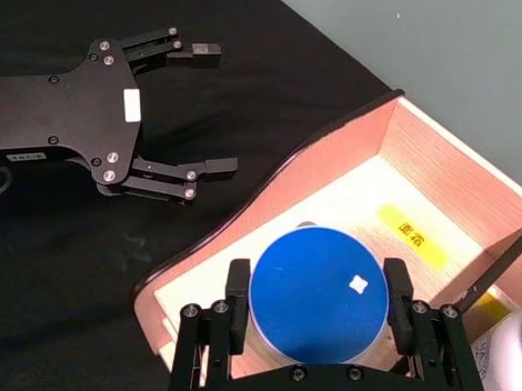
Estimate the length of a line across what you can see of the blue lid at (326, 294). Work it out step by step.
Real size ≈ 4.7 cm
Edge pixels: (249, 294), (387, 294)
Apparent size = 387 − 249 = 138 px
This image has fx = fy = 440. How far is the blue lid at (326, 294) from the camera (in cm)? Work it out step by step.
Distance = focal length × real size / apparent size = 440 × 4.7 / 138 = 15.0 cm
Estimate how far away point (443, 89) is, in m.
0.451
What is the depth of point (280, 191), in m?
0.250
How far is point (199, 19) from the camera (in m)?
0.557
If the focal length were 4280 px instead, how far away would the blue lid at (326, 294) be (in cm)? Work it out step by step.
Distance = focal length × real size / apparent size = 4280 × 4.7 / 138 = 145.8 cm
